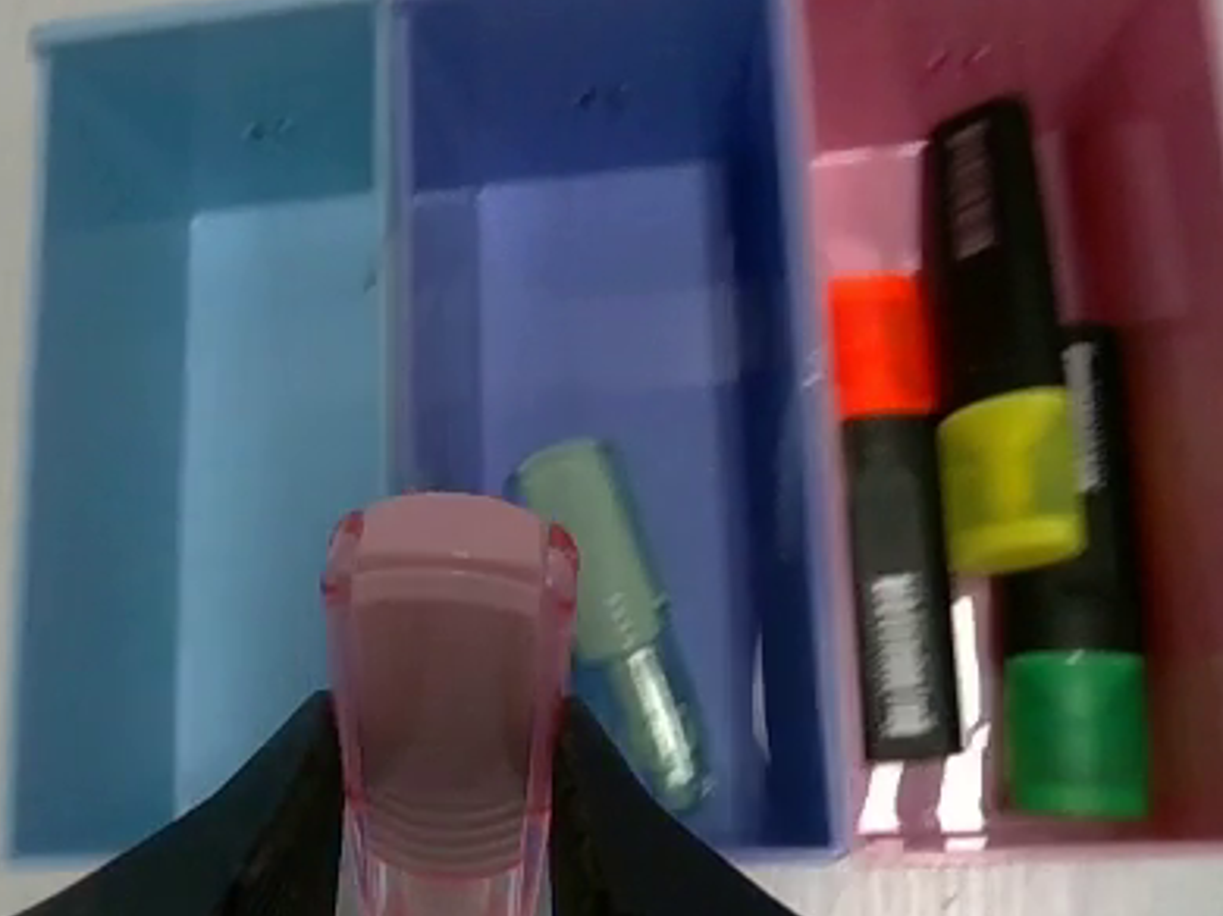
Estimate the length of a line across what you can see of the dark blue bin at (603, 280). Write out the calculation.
True size: about 7.5 cm
Opposite edges: (396, 426), (818, 390)
Apparent size = sqrt((818 - 396)^2 + (426 - 390)^2) = 424 px
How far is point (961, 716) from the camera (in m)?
0.251
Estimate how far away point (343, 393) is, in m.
0.298
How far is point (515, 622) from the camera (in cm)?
12.5
